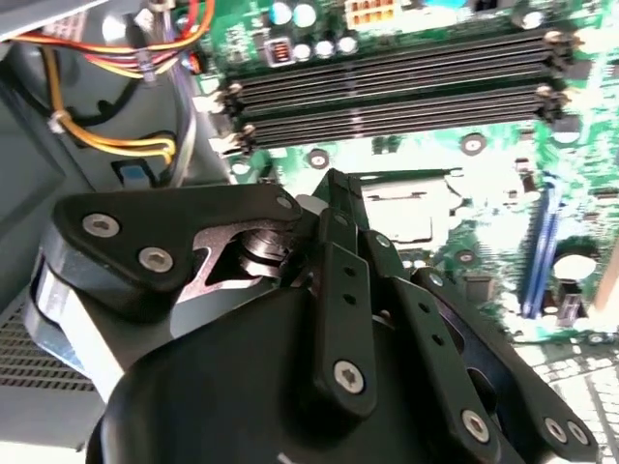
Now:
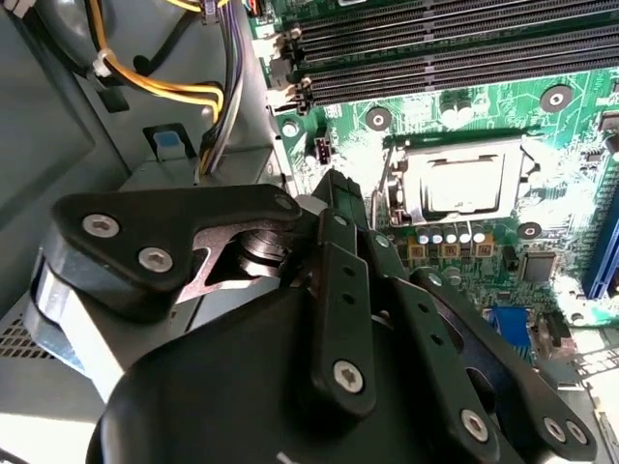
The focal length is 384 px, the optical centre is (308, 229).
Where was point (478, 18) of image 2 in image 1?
[394, 79]
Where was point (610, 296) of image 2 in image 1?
[542, 316]
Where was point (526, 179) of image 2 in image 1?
[455, 213]
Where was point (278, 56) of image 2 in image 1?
[219, 110]
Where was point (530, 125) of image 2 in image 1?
[453, 167]
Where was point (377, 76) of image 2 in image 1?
[312, 125]
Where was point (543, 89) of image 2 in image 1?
[460, 137]
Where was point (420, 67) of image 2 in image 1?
[348, 117]
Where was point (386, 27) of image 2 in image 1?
[315, 84]
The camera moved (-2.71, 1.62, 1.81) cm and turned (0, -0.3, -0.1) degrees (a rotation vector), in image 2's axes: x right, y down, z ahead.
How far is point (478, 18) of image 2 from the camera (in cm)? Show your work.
Same point in image 1: (394, 79)
Lens distortion: small
Without the rotation = (394, 79) rotated by (0, 0.3, 0.1) degrees = (396, 79)
Shift in x = 396 - 478 = -82 px
Pixels from centre = 396 - 308 = 88 px
Depth = (focal length × move right - pixels from centre × move ahead) / shift = (384 × (-2.71) - 88 × 1.81) / (-82) = (-1040.64 - 159.28) / (-82) = -1199.92 / (-82) = 14.6 cm
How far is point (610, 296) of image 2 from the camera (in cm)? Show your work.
Same point in image 1: (542, 316)
Lens distortion: small
Without the rotation = (542, 316) rotated by (0, 0.3, 0.1) degrees = (545, 317)
Shift in x = 545 - 610 = -65 px
Pixels from centre = 545 - 308 = 237 px
Depth = (focal length × move right - pixels from centre × move ahead) / shift = (384 × (-2.71) - 237 × 1.81) / (-65) = (-1040.64 - 428.97) / (-65) = -1469.61 / (-65) = 22.6 cm
